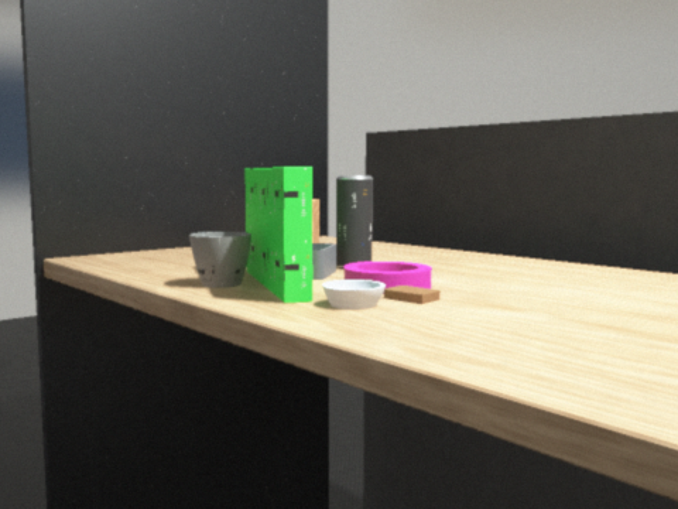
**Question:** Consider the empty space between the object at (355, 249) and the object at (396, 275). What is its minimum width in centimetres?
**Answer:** 8.3

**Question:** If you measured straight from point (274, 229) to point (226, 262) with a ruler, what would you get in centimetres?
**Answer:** 8.8

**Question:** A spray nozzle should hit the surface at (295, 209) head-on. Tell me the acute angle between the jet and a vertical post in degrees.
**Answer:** 90

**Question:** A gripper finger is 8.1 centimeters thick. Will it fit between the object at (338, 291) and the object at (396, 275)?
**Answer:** No.

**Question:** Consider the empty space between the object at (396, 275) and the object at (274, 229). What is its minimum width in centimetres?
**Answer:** 6.2

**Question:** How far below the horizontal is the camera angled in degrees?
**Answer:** 7

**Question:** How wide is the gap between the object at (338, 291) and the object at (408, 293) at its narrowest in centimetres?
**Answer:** 1.9

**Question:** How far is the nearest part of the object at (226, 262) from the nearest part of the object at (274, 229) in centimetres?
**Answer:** 1.1

